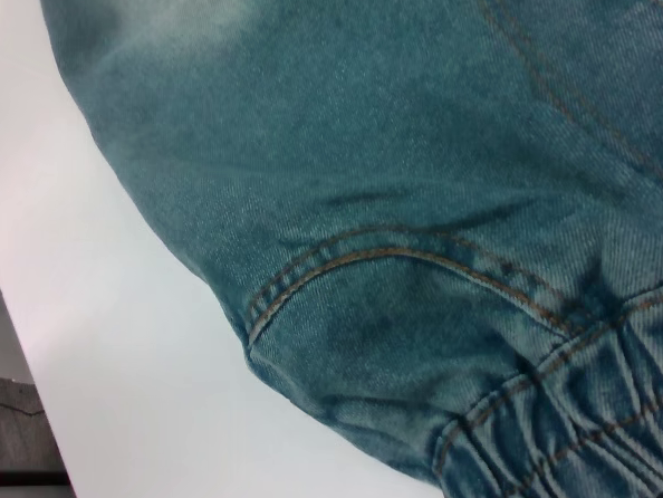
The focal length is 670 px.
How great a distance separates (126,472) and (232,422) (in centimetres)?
5.4

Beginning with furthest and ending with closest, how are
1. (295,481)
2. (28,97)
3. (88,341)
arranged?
(28,97) → (88,341) → (295,481)

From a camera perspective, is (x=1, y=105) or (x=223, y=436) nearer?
(x=223, y=436)

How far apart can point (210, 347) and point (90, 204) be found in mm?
105

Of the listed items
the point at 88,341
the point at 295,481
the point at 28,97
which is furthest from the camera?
the point at 28,97

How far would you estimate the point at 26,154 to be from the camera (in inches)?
14.35

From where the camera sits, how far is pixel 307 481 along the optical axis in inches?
9.85

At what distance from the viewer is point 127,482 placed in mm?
284

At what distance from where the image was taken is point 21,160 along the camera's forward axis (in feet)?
1.20

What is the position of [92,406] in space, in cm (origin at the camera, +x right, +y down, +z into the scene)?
(-10.6, 7.0, 30.3)

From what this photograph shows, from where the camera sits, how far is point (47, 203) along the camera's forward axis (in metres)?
0.35

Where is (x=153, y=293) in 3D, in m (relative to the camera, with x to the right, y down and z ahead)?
(-0.080, 0.020, 0.306)

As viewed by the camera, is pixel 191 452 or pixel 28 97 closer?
pixel 191 452

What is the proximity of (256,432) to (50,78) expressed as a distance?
9.14 inches

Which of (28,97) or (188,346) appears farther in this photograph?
(28,97)

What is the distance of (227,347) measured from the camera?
28.2 centimetres

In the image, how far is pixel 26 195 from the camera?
1.169 feet

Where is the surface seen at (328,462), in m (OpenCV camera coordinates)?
(-0.001, 0.079, 0.249)

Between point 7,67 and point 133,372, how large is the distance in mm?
206

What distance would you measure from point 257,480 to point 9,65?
27.9 centimetres

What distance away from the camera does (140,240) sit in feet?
1.04

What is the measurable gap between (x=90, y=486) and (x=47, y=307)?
8.9cm

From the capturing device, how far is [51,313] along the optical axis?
0.33m
